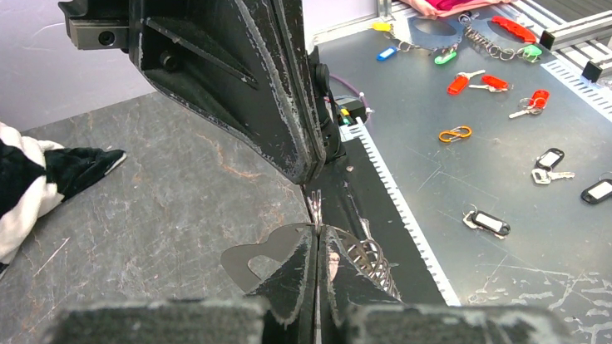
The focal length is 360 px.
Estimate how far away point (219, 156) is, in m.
0.616
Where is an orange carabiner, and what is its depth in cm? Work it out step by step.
Pixel: (461, 132)
Edge pixels: (439, 139), (471, 129)
Span in the image = √((471 − 439)² + (139 − 129)²) = 34 px
Actual span ≈ 5.3 cm
Depth = focal length × actual span / span in the image = 360 × 5.3 / 34 = 56.1 cm
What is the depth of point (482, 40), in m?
0.690
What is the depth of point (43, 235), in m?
0.566
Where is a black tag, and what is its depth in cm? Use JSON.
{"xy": [604, 188], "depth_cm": 45.5}
